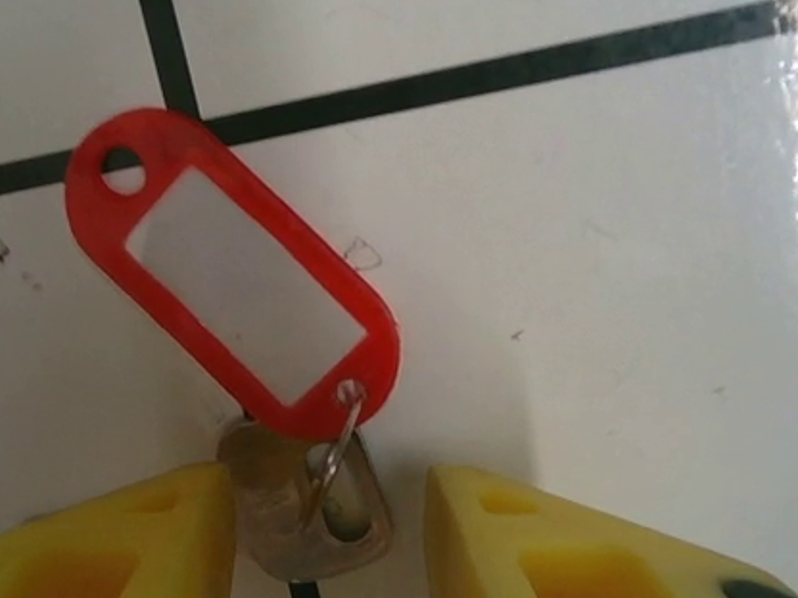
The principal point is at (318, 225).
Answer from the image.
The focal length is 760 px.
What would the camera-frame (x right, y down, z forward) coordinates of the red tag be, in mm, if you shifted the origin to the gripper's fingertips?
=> (-12, -28, 2)
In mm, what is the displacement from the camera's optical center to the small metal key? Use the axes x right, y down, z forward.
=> (-4, 36, 100)
